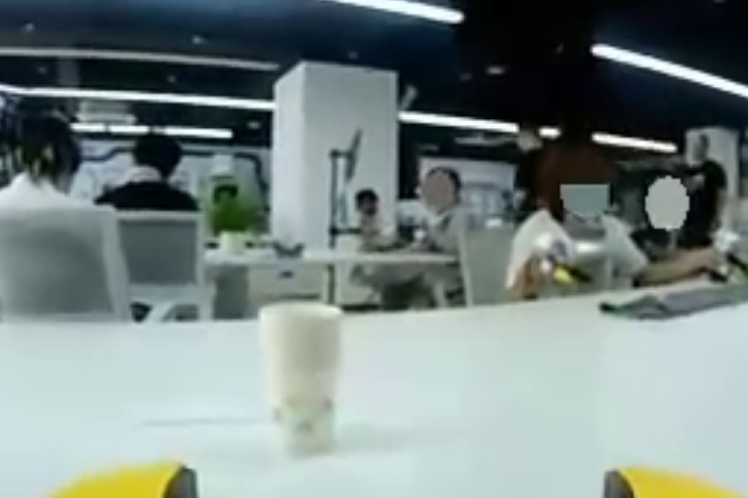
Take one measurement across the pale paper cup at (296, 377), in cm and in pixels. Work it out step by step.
Physical span ≈ 6.6 cm
Opposite edges: (265, 377), (338, 377)
Apparent span = 338 - 265 = 73 px
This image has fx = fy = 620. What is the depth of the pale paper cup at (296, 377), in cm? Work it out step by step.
Distance = focal length · physical span / apparent span = 620 · 6.6 / 73 = 56.1 cm
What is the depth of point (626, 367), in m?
0.82
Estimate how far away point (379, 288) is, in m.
3.66
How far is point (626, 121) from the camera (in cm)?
522.9
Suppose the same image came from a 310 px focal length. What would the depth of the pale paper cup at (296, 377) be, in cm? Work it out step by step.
Distance = focal length · physical span / apparent span = 310 · 6.6 / 73 = 28.0 cm
